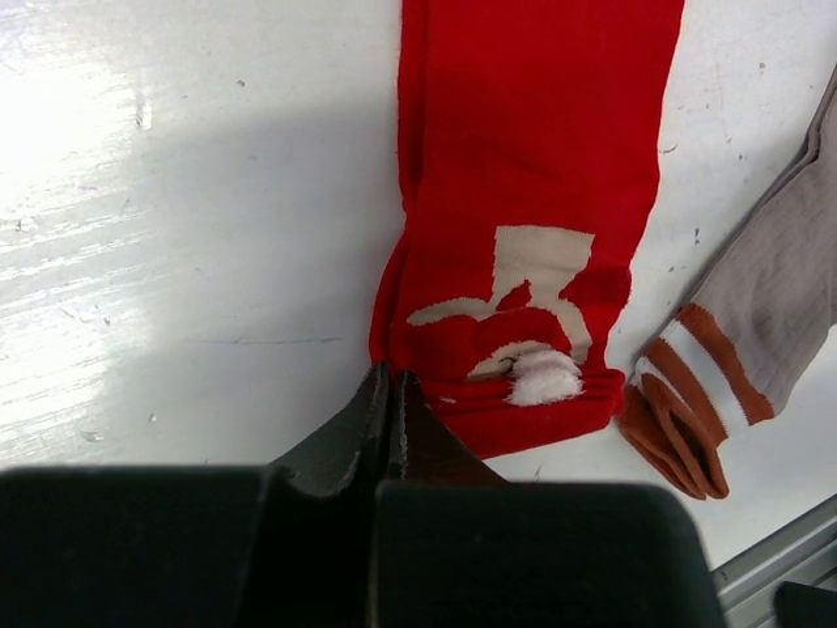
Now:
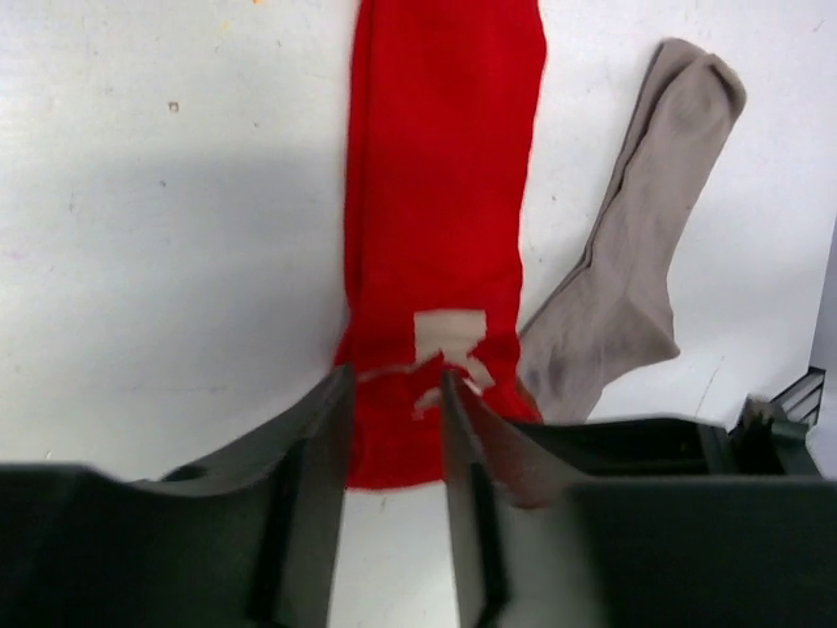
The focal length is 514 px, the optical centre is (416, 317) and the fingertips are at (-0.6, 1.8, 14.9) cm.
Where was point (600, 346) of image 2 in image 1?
[828, 270]
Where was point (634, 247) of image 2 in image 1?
out of view
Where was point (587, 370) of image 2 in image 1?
[808, 304]
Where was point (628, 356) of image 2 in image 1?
out of view
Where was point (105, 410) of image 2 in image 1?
[208, 366]
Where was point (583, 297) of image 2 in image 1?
[807, 203]
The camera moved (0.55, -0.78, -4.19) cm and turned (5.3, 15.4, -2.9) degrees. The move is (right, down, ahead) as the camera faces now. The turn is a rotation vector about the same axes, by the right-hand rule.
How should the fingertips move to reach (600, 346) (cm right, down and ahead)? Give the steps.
In image 1: (828, 270)
Lens distortion: small, but the point shifts too little to triangulate reliably
Estimated depth ~ 29.9 cm
Right of the camera = (x - centre x) * depth / focal length = (600 - 416) * 29.9 / 514 = 10.7 cm
Down from the camera = (y - centre y) * depth / focal length = (346 - 317) * 29.9 / 514 = 1.7 cm
Offset = (right, down, depth) - fingertips = (10.7, 1.7, 29.9) - (-0.6, 1.8, 14.9) = (11.3, -0.1, 15.0) cm
Would the fingertips close on that exact spot? no
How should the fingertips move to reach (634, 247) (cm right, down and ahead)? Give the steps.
In image 1: out of view, so can't triangulate
Estimated depth ~ 30.3 cm
Right of the camera ~ 13.0 cm
Down from the camera ~ -4.1 cm
Offset = (right, down, depth) - fingertips = (13.0, -4.1, 30.3) - (-0.6, 1.8, 14.9) = (13.6, -5.9, 15.4) cm
Would the fingertips close on that exact spot? no
